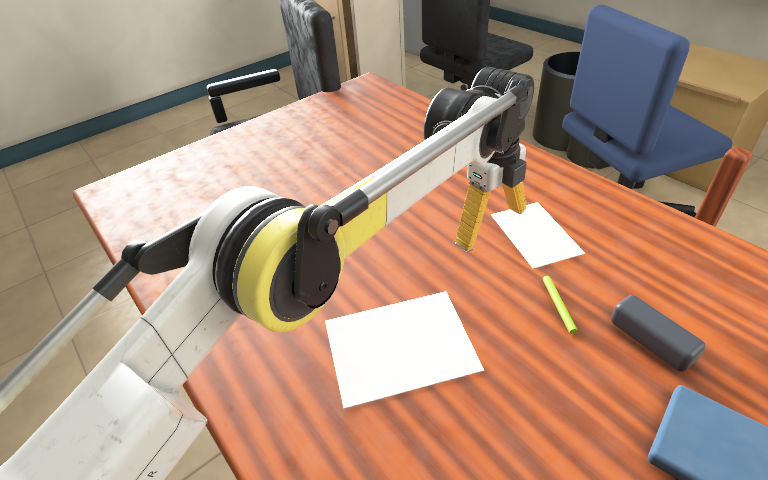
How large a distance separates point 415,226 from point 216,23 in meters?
2.955

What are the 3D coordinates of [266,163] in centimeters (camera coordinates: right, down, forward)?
(-35.0, -22.8, 144.0)

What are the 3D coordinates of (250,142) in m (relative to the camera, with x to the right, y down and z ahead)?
(-0.425, -0.311, 1.538)

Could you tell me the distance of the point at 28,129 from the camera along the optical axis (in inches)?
117.97

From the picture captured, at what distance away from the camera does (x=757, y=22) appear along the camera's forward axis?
9.633 feet

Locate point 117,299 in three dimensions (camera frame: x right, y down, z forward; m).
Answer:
(-1.155, 0.258, 2.093)

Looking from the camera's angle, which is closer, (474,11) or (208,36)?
(474,11)

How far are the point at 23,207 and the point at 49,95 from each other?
0.787m

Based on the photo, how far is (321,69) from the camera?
171.8 centimetres

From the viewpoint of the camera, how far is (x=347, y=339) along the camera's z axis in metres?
0.942

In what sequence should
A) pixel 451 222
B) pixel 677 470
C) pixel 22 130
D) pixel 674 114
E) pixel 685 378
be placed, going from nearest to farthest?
1. pixel 677 470
2. pixel 685 378
3. pixel 451 222
4. pixel 674 114
5. pixel 22 130

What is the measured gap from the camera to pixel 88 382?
336 mm

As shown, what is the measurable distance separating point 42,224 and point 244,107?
1.453m

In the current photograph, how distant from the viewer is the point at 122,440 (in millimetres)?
309

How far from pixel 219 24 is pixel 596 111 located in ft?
8.914

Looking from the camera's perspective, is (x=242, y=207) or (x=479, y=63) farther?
(x=479, y=63)

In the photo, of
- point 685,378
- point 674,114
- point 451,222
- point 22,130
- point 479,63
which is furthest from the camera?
point 22,130

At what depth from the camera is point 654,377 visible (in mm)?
843

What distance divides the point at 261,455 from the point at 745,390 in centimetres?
81.5

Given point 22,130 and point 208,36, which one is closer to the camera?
point 22,130

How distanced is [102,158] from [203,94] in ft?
2.962

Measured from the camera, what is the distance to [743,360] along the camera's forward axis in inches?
33.70

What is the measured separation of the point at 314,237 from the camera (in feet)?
1.106
